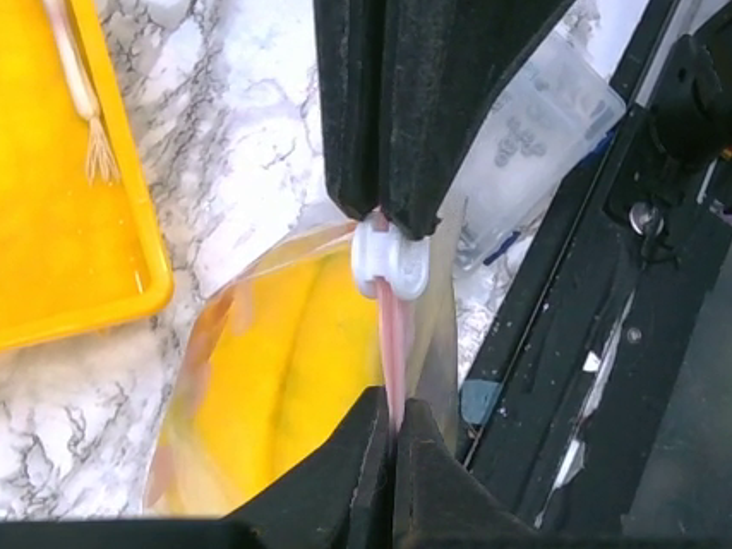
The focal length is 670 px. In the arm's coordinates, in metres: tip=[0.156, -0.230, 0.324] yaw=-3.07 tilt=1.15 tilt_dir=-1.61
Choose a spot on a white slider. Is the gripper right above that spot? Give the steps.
White slider: at (395, 258)
Going straight down, the gripper lands at: (294, 478)
Error right in the image ≈ -0.008 m, ignoring height (the point only appears right of the landing spot because of the viewpoint)
Error up in the image ≈ 0.022 m
Image right, in the arm's axes = (cos(yaw), sin(yaw)) = (cos(-3.07), sin(-3.07)) = (-0.997, -0.072)
Image up, in the arm's axes = (-sin(yaw), cos(yaw)) = (0.072, -0.997)
Move = error right · image right + error up · image up = -0.008 · (-0.997, -0.072) + 0.022 · (0.072, -0.997) = (0.010, -0.021) m
New position = tip + move = (0.156, -0.230) + (0.010, -0.021) = (0.166, -0.251) m
Distance to move = √(0.010² + (-0.021)²) = 0.023 m
Lined up (within 0.02 m)? 0.023 ≥ 0.02, so no
